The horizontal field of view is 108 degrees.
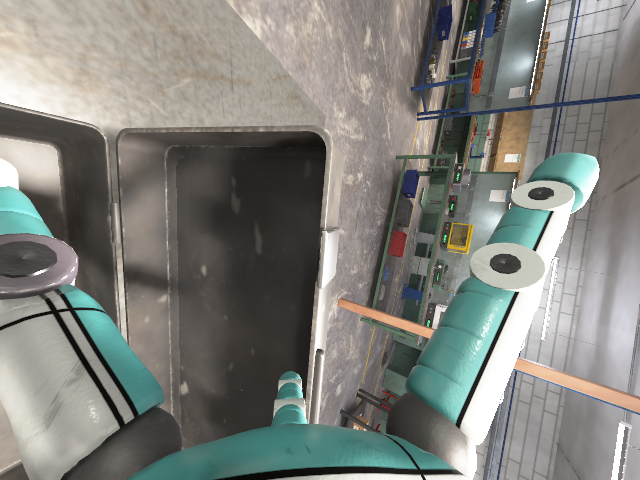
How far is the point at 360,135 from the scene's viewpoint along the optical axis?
259.1 cm

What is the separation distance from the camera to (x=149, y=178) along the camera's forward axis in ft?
0.803

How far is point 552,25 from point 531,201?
971.9cm

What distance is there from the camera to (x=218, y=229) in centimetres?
25.4

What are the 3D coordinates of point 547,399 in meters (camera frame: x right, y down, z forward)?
(4.605, 3.229, 4.739)

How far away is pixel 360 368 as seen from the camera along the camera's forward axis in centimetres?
398.5

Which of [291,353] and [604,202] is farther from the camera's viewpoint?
[604,202]

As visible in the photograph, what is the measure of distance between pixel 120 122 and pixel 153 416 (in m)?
0.405

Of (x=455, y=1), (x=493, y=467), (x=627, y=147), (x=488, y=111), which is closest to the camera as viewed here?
(x=488, y=111)

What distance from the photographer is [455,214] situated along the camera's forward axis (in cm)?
353.9

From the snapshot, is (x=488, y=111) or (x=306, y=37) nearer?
(x=306, y=37)

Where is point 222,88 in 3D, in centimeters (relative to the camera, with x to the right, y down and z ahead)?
(-17.5, -27.2, 42.0)

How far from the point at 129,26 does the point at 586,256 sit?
24.034 feet

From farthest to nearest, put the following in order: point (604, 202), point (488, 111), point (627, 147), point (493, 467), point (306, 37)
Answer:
point (493, 467) → point (604, 202) → point (627, 147) → point (488, 111) → point (306, 37)

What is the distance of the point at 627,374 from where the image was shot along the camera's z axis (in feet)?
10.411

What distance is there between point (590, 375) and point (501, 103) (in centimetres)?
479.0

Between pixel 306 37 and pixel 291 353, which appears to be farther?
pixel 306 37

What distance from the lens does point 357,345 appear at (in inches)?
144.05

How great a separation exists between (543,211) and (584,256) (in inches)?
284.08

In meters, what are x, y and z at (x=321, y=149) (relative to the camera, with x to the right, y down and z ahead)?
(0.001, -0.079, 0.204)

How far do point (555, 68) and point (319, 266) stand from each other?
8923 millimetres

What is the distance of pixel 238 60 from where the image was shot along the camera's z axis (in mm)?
437

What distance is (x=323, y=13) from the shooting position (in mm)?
1760
